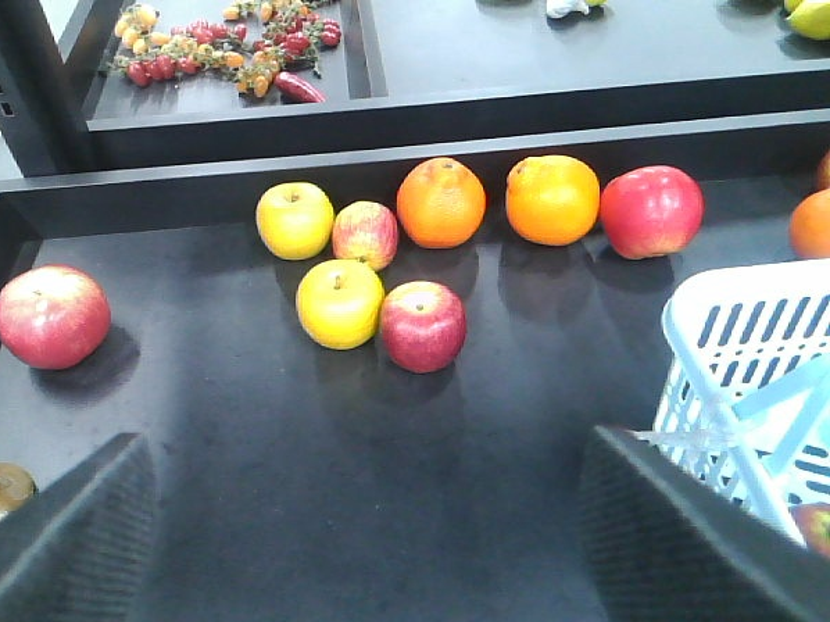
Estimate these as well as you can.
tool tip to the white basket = 33.8 centimetres.
